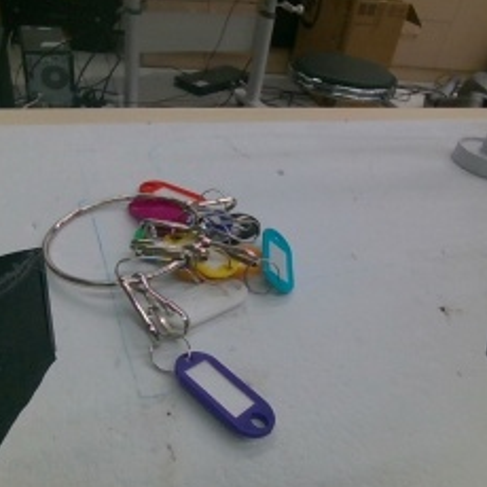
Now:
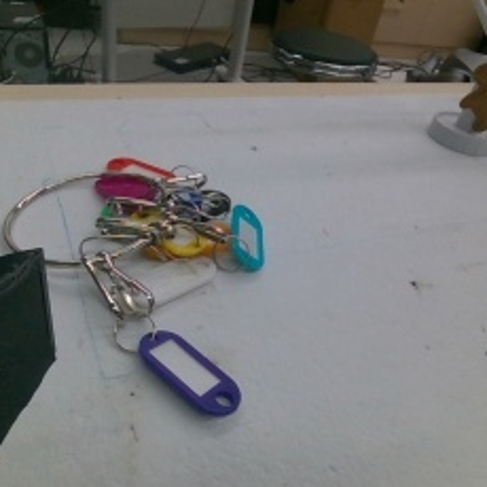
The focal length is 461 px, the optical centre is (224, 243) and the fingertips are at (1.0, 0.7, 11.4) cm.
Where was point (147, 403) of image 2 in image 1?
[183, 423]
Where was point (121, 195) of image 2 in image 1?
[155, 218]
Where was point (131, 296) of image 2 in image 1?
[166, 316]
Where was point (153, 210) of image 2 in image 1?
[186, 233]
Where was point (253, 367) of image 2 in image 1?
[286, 389]
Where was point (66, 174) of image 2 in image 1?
[101, 196]
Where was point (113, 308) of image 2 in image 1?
[150, 328]
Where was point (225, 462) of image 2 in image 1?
[261, 484]
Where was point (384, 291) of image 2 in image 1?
[413, 315]
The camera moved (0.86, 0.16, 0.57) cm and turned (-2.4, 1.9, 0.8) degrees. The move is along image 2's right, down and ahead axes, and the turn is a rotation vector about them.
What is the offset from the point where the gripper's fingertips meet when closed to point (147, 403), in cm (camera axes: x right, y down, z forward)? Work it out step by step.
Match in image 1: (183, 423)
Lens distortion: small
With the camera's turn undone = (183, 423) rotated by (2.4, -1.9, -0.8) degrees = (171, 402)
Disparity in x = 171 - 147 = 24 px
Pixels from centre = 171 - 224 = -53 px
Depth = (focal length × move right - pixels from centre × move ahead) / disparity = (461 × 0.86 - (-53) × 0.57) / 24 = (396.46 - (-30.21)) / 24 = 426.67 / 24 = 17.8 cm
Right of the camera = (x - centre x) × depth / focal length = (147 - 224) × 17.8 / 461 = -3.0 cm
Down from the camera = (y - centre y) × depth / focal length = (403 - 243) × 17.8 / 461 = 6.2 cm
From the fingertips = (right, down, depth) - fingertips = (-3.0, 6.2, 17.8) - (1.0, 0.7, 11.4) = (-4.0, 5.5, 6.4) cm
Between the fingers? no
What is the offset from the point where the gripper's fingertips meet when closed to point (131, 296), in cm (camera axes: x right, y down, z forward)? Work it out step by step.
Match in image 1: (166, 316)
Lens distortion: small
With the camera's turn undone = (166, 316) rotated by (2.4, -1.9, -0.8) degrees = (152, 298)
Disparity in x = 152 - 131 = 21 px
Pixels from centre = 152 - 224 = -72 px
Depth = (focal length × move right - pixels from centre × move ahead) / disparity = (461 × 0.86 - (-72) × 0.57) / 21 = (396.46 - (-41.04)) / 21 = 437.5 / 21 = 20.8 cm
Right of the camera = (x - centre x) × depth / focal length = (131 - 224) × 20.8 / 461 = -4.2 cm
Down from the camera = (y - centre y) × depth / focal length = (296 - 243) × 20.8 / 461 = 2.4 cm
From the fingertips = (right, down, depth) - fingertips = (-4.2, 2.4, 20.8) - (1.0, 0.7, 11.4) = (-5.2, 1.7, 9.4) cm
Between the fingers? no
